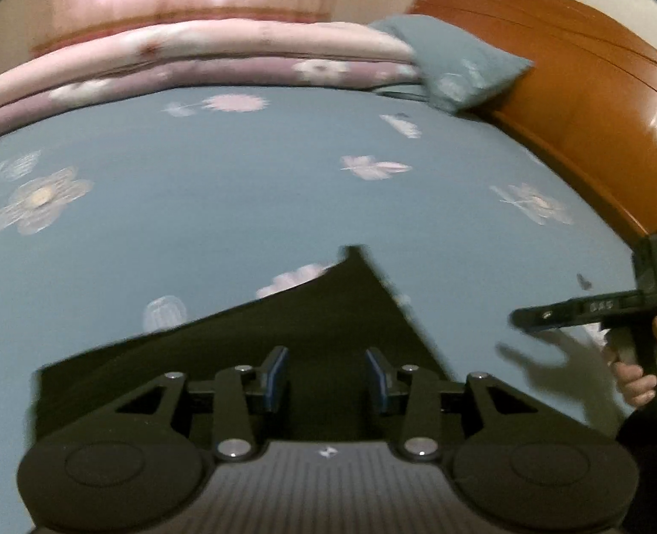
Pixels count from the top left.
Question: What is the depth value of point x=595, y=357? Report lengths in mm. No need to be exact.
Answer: around 312 millimeters

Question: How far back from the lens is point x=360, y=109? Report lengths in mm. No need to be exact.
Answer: around 773 millimeters

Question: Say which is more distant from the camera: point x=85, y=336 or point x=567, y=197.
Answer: point x=567, y=197

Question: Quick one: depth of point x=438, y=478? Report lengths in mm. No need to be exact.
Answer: around 49 millimeters

